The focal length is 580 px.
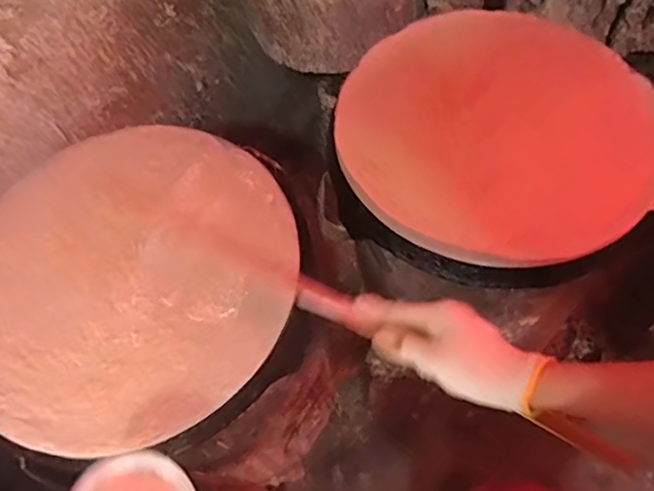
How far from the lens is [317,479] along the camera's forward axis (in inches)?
49.55

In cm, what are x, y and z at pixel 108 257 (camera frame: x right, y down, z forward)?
(-23.3, 1.3, 62.8)

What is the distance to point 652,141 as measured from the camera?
0.634m

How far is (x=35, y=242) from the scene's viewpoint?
25.54 inches

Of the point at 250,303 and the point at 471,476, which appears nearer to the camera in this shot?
the point at 250,303

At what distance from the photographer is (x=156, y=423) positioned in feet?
1.800

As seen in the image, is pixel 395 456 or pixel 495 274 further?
pixel 395 456

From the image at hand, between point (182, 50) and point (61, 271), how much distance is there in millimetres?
779

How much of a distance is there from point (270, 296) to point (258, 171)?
0.520ft

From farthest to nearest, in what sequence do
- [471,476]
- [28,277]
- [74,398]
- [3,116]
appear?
1. [471,476]
2. [3,116]
3. [28,277]
4. [74,398]

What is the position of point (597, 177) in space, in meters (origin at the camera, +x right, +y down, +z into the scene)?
(0.295, -0.074, 0.628)

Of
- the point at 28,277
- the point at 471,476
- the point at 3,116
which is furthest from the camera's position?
the point at 471,476

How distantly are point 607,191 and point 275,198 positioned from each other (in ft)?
1.180

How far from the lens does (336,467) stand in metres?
1.287

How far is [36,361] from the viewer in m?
0.586

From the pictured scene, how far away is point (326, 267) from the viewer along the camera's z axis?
149.2 cm

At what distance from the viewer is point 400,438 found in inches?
51.96

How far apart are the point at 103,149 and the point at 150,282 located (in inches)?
7.53

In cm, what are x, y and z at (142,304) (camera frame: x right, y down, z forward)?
(-18.8, 6.1, 59.7)

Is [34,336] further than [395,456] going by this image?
No

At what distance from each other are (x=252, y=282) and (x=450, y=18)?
43.7 centimetres

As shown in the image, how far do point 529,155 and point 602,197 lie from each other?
0.311ft

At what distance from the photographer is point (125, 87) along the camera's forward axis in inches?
46.90
